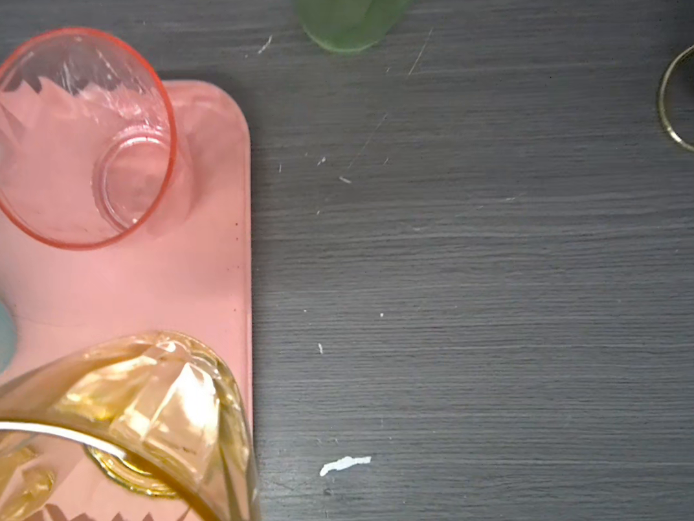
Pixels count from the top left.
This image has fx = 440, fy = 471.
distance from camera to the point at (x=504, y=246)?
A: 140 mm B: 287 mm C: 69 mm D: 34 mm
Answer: B: 287 mm
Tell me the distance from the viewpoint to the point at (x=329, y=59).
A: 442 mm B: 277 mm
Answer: B: 277 mm
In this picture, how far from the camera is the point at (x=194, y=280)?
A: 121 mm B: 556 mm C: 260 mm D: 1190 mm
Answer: C: 260 mm
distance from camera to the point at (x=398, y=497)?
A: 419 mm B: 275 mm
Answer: B: 275 mm
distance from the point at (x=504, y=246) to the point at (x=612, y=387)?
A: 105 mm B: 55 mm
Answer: A: 105 mm
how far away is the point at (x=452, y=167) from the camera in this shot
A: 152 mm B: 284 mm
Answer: B: 284 mm
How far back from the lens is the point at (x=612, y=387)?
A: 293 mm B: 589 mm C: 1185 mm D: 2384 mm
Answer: A: 293 mm
